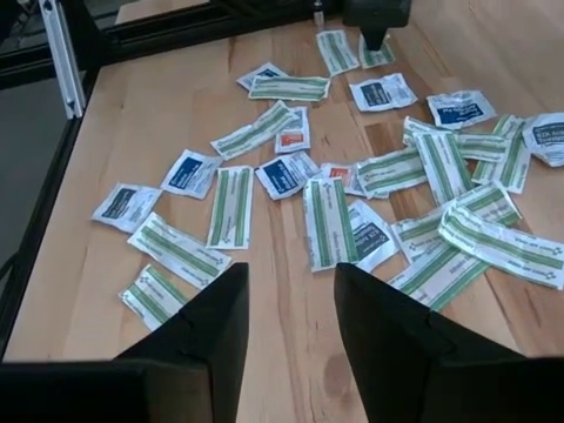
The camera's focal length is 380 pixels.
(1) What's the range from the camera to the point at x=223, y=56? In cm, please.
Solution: Around 47.8 cm.
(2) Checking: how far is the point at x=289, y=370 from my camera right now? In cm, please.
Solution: About 24.4 cm.
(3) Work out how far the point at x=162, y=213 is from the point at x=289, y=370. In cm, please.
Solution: Approximately 17.8 cm.
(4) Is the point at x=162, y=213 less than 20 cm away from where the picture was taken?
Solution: no
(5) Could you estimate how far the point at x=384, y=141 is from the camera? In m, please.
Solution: That's 0.351 m.
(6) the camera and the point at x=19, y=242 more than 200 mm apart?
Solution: yes
